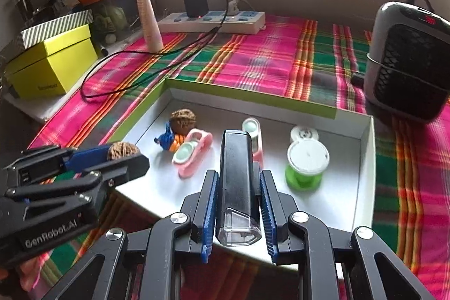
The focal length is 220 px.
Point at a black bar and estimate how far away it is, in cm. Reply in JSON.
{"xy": [237, 178], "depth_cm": 10.7}
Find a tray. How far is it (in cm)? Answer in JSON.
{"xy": [365, 168], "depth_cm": 16.1}
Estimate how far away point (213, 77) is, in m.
0.303
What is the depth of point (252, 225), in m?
0.090
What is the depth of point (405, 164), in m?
0.170
